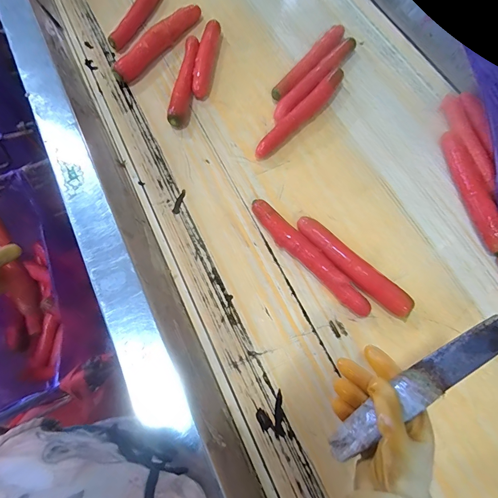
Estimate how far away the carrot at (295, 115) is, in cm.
60.8
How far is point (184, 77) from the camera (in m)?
0.626
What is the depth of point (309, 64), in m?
0.646
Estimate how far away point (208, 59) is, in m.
0.650
